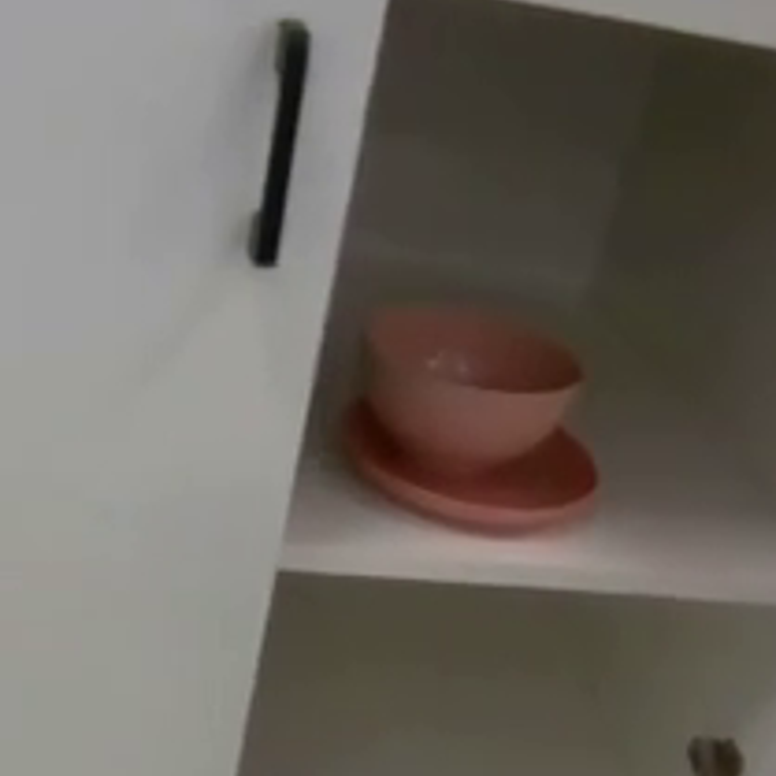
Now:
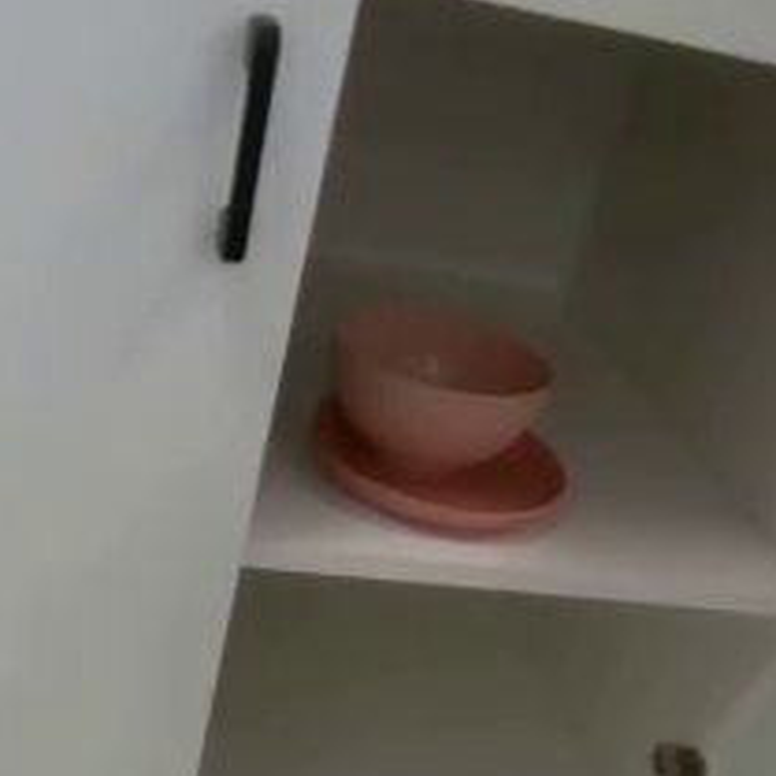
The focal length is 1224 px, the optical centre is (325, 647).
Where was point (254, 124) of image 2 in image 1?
[284, 128]
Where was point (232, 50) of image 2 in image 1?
[261, 55]
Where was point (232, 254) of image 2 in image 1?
[264, 259]
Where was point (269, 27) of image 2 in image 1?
[298, 32]
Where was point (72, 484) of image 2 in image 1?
[107, 492]
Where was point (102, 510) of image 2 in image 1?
[136, 517]
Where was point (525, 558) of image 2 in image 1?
[559, 556]
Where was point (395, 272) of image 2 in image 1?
[419, 272]
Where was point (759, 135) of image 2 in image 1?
out of view
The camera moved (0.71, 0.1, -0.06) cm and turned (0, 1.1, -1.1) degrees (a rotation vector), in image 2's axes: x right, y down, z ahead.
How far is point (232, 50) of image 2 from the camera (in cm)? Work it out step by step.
In image 1: (261, 55)
Lens distortion: small
Corrected for the turn = (261, 55) rotated by (0, -1.1, 1.1) degrees = (249, 53)
Parallax in x = 249 - 232 = 17 px
Pixels from centre = 249 - 325 = -76 px
Depth = (focal length * move right - pixels from centre * move ahead) / parallax = (1224 * 0.71 - (-76) * (-0.06)) / 17 = (869.04 - 4.56) / 17 = 864.48 / 17 = 50.9 cm
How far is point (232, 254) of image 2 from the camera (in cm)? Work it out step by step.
In image 1: (264, 259)
Lens distortion: small
Corrected for the turn = (264, 259) rotated by (0, -1.1, 1.1) degrees = (248, 257)
Parallax in x = 248 - 232 = 16 px
Pixels from centre = 248 - 325 = -77 px
Depth = (focal length * move right - pixels from centre * move ahead) / parallax = (1224 * 0.71 - (-77) * (-0.06)) / 16 = (869.04 - 4.62) / 16 = 864.42 / 16 = 54.0 cm
